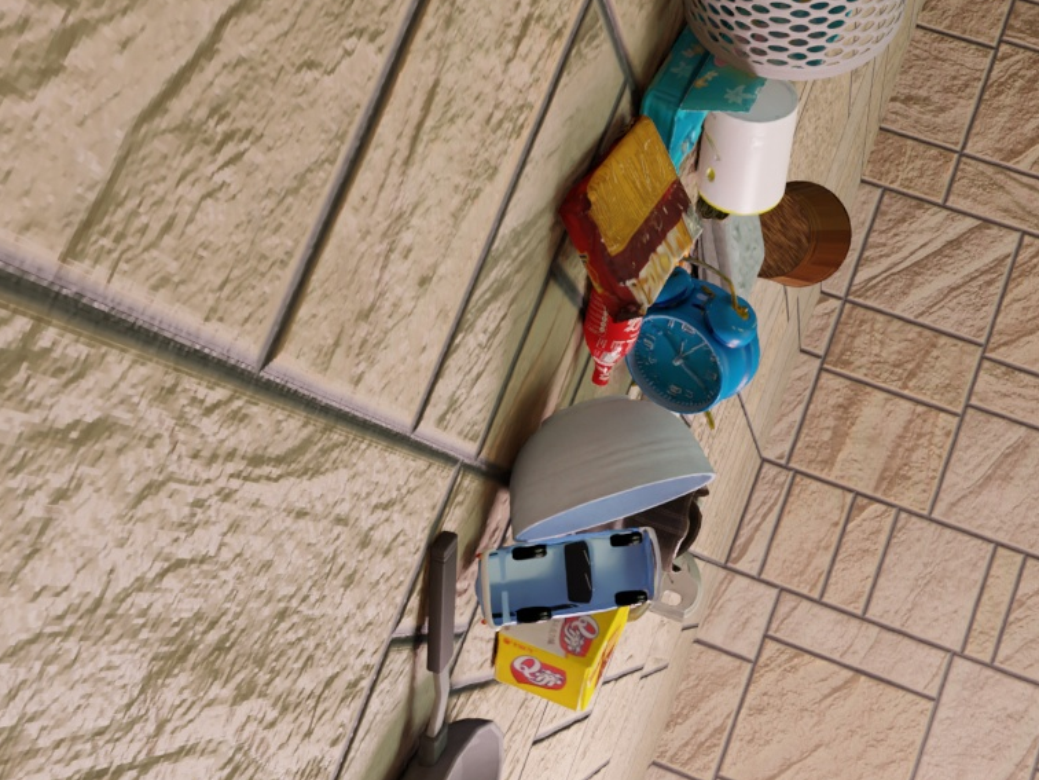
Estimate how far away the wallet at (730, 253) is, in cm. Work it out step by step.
Opposite edges: (749, 216), (749, 301)
Real span ≈ 8.6 cm
Span in pixels = 301 - 216 = 85 px
Focal length ≈ 1260 px
Depth = focal length · real span / span in pixels = 1260 · 8.6 / 85 = 127.5 cm
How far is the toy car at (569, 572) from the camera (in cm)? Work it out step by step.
Opposite edges: (478, 590), (659, 562)
Real span ≈ 13.0 cm
Span in pixels = √((659 - 478)² + (590 - 562)²) = 183 px
Depth = focal length · real span / span in pixels = 1260 · 13.0 / 183 = 89.5 cm
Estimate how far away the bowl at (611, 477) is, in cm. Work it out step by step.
Opposite edges: (510, 526), (709, 460)
Real span ≈ 14.8 cm
Span in pixels = √((709 - 510)² + (526 - 460)²) = 210 px
Depth = focal length · real span / span in pixels = 1260 · 14.8 / 210 = 88.8 cm
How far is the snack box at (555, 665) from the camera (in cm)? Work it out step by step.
Opposite edges: (494, 641), (619, 640)
Real span ≈ 10.5 cm
Span in pixels = √((619 - 494)² + (641 - 640)²) = 125 px
Depth = focal length · real span / span in pixels = 1260 · 10.5 / 125 = 105.8 cm
